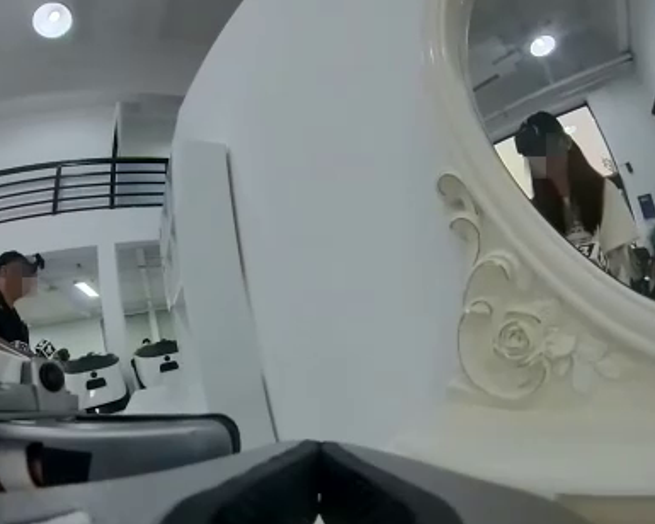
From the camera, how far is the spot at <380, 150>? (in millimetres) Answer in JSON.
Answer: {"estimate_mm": 490}
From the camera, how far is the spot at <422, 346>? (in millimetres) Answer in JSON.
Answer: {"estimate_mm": 410}
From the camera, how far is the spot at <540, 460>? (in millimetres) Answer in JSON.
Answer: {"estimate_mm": 147}
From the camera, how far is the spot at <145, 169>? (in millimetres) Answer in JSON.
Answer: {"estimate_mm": 3162}
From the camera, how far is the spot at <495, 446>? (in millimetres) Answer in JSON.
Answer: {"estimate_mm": 192}
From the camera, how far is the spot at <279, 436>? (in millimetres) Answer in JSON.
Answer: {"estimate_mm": 849}
